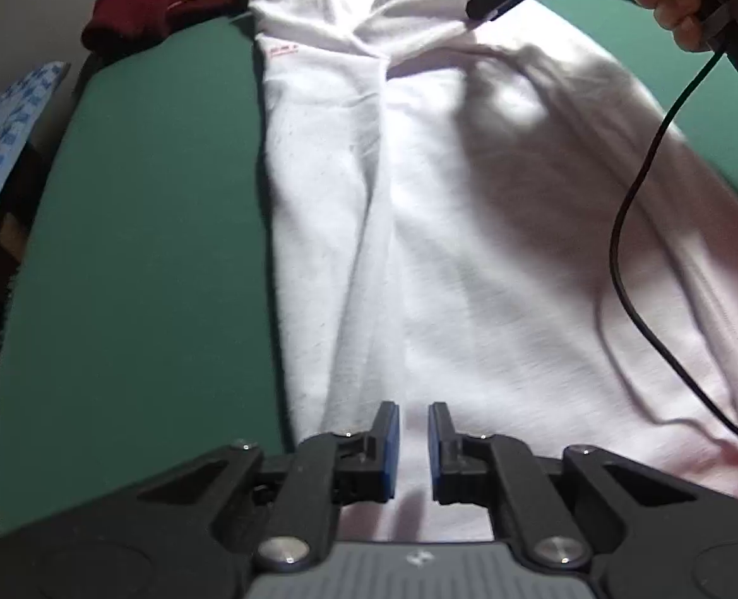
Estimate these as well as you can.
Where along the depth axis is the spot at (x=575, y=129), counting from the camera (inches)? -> 10.7 inches
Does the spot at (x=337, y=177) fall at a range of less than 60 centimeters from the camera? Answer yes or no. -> yes
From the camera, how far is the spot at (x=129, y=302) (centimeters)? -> 25.5 centimeters
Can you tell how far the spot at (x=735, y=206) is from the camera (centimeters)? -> 21.8 centimeters
